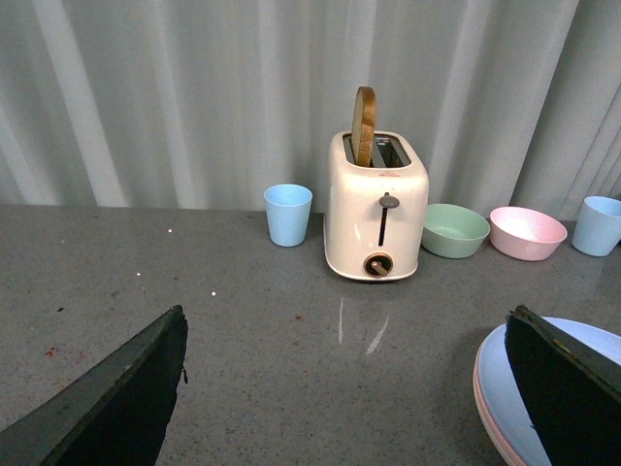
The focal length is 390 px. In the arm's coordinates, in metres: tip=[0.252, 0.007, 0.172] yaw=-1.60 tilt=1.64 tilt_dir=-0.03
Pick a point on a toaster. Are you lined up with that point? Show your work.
Toaster: at (374, 218)
Spot straight below the gripper: below the picture
Error right in the picture ≈ 0.076 m
Error up in the picture ≈ 0.372 m
Picture right, in the arm's axes = (cos(yaw), sin(yaw)) = (cos(-1.60), sin(-1.60)) = (-0.029, -1.000)
Picture up, in the arm's axes = (-sin(yaw), cos(yaw)) = (1.000, -0.029)
Move = error right · picture right + error up · picture up = 0.076 · (-0.029, -1.000) + 0.372 · (1.000, -0.029) = (0.370, -0.087) m
New position = tip + move = (0.252, 0.007) + (0.370, -0.087) = (0.622, -0.080) m
Length of the move = √(0.370² + (-0.087)²) = 0.380 m
Lined up (within 0.02 m)? 0.380 ≥ 0.02, so no
